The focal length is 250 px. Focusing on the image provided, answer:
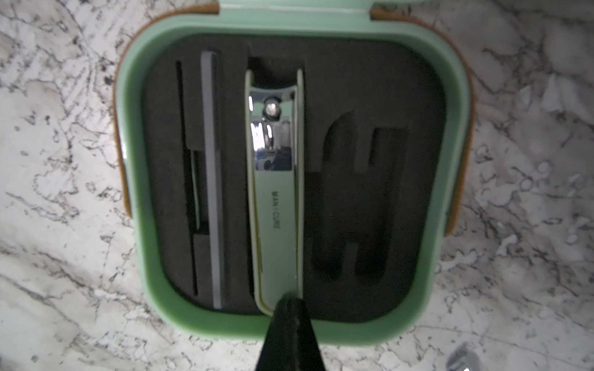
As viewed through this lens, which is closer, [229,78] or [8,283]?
[229,78]

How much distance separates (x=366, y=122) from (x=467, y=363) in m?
0.128

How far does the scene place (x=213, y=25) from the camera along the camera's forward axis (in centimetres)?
7.0

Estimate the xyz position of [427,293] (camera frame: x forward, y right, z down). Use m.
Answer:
(0.096, 0.049, 0.038)

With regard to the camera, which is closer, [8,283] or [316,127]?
[316,127]

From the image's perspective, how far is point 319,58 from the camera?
2.97 inches

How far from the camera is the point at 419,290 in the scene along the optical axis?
9.7 centimetres

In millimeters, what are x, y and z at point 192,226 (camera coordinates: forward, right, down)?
(93, -39, 14)

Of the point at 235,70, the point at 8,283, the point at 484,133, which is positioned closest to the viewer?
the point at 235,70

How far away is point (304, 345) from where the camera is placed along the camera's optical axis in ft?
0.237

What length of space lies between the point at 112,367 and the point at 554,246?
218 mm

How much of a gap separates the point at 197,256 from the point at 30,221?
83 millimetres

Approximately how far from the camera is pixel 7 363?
0.429 feet

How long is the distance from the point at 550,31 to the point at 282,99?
0.317 feet

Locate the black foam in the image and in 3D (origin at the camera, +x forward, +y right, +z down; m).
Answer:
[421,152], at (0.085, 0.042, -0.011)

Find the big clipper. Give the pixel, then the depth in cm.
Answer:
(277,209), 8.7 cm

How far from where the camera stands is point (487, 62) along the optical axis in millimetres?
89

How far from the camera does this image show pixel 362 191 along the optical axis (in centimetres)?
9.4

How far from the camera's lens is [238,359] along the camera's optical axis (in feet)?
0.422
